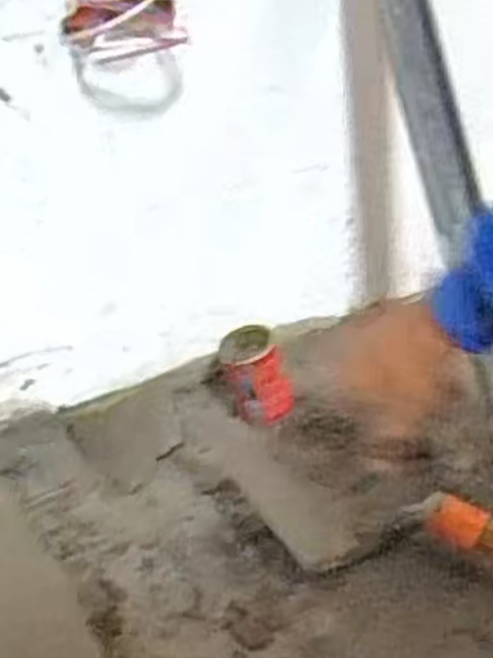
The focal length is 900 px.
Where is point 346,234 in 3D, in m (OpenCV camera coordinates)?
(0.105, -0.098, 0.944)

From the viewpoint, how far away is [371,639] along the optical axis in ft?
2.09

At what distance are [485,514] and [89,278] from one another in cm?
40.2

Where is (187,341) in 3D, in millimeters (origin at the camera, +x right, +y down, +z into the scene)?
(-58, 13, 889)

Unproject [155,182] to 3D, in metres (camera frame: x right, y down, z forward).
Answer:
(-0.082, -0.132, 0.826)

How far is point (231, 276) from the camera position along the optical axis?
3.079 feet

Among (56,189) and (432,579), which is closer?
(432,579)

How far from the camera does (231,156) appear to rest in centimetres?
92.2

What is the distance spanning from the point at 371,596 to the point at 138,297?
35.7 cm

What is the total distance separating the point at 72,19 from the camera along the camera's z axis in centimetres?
73.7

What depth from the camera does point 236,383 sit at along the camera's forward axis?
0.83m

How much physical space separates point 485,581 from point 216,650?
0.21 meters

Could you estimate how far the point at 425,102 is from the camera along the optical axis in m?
0.78

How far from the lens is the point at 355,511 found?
743 mm

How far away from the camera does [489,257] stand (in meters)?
0.47

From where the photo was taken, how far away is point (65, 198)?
30.63 inches

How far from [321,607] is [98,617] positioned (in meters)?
0.17

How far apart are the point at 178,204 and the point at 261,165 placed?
101 millimetres

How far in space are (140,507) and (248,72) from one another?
1.393 ft
